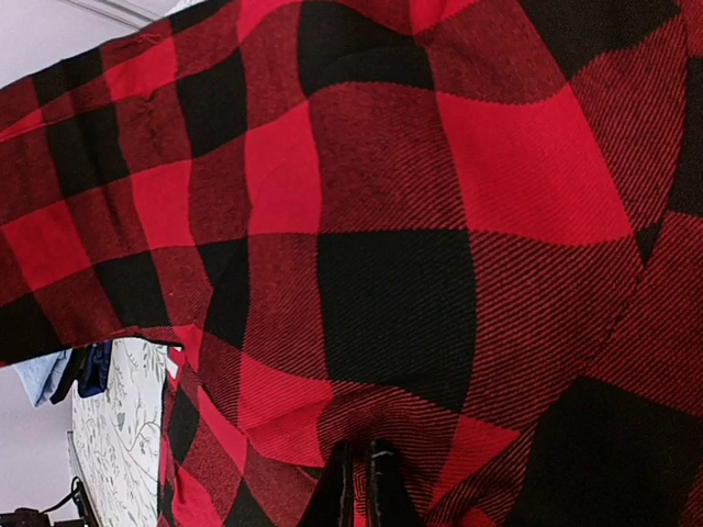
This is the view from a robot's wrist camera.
Estimate the distance from the camera to pixel [441, 360]. I need it in cm.
7.5
Estimate the distance from the camera to pixel [598, 282]. I need it in cm.
6.2
Estimate the distance from the camera to pixel [605, 59]. I need it in cm.
6.1
Estimate the distance from the camera to pixel [227, 422]. I need it in cm.
13.3
Estimate the distance from the camera to pixel [244, 416]. I need it in cm.
11.4
Estimate the distance from the camera to pixel [355, 120]. I need it in cm.
8.8
